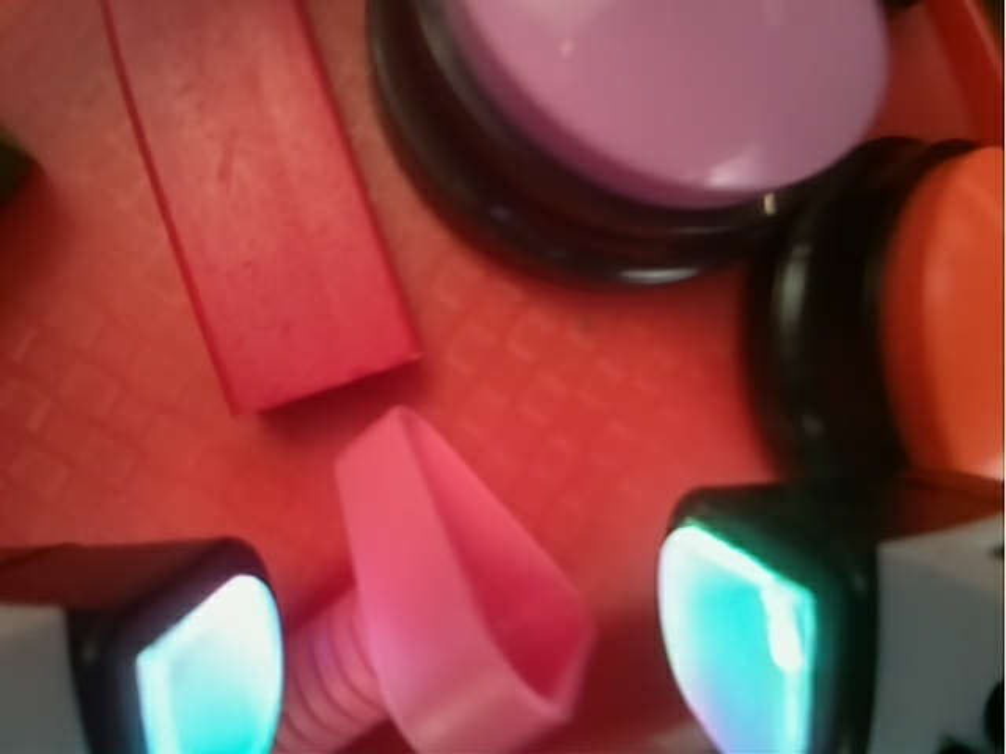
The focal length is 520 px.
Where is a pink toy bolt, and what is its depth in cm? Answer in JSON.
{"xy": [459, 640], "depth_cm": 5.1}
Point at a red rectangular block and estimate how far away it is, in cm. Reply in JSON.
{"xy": [294, 297], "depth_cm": 7.4}
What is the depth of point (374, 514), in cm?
6.6
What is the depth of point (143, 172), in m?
0.083
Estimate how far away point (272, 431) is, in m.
0.086
